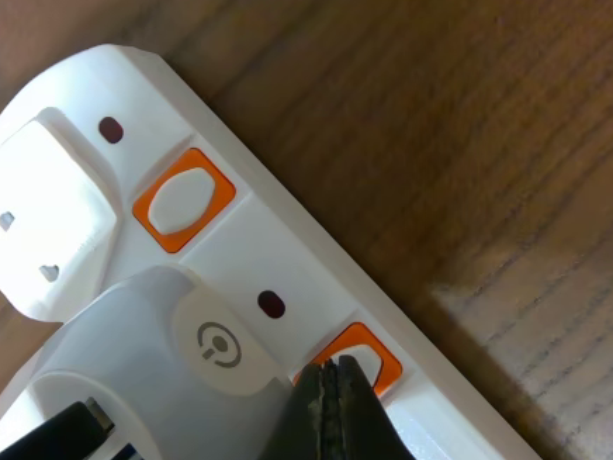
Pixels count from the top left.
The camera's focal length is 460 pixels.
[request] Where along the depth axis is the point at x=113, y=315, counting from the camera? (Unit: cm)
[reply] 7.7
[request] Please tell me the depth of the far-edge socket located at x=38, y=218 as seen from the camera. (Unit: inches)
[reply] 4.3
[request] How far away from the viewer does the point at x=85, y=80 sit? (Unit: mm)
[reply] 104
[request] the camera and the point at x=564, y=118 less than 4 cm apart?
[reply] No
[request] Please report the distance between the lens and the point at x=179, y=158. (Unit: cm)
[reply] 10.3
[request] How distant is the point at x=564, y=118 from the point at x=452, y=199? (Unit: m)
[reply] 0.029
